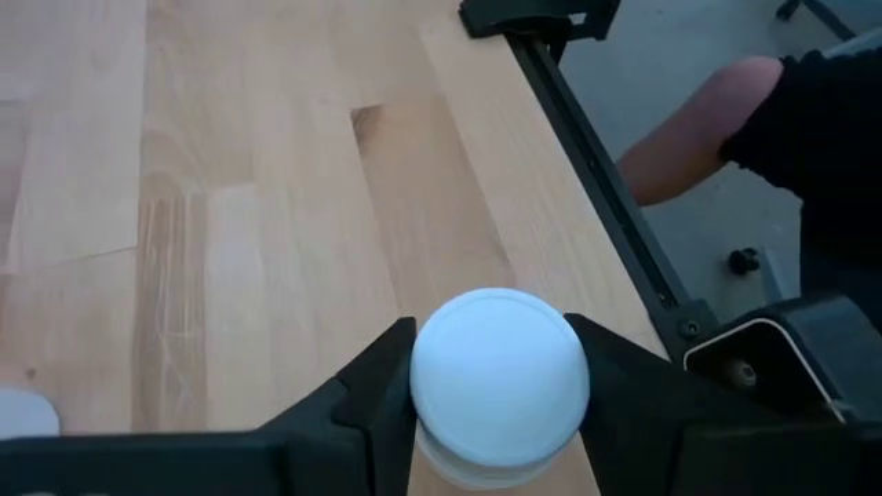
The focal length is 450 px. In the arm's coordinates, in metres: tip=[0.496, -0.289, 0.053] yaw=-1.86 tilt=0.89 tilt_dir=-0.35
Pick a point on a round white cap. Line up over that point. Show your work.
Round white cap: pixel (430, 372)
Where the gripper would land: (486, 330)
Error right in the picture ≈ -0.014 m
Error up in the picture ≈ -0.016 m
Picture right, in the arm's axes = (cos(yaw), sin(yaw)) = (cos(-1.86), sin(-1.86)) = (-0.285, -0.958)
Picture up, in the arm's axes = (-sin(yaw), cos(yaw)) = (0.958, -0.285)
Move = error right · picture right + error up · picture up = -0.014 · (-0.285, -0.958) + (-0.016) · (0.958, -0.285) = (-0.011, 0.018) m
Target = tip + move = (0.496, -0.289) + (-0.011, 0.018) = (0.485, -0.271) m
Length of the move = √((-0.011)² + 0.018²) = 0.021 m
Already lined up (within 0.02 m)? 0.021 ≥ 0.02, so no
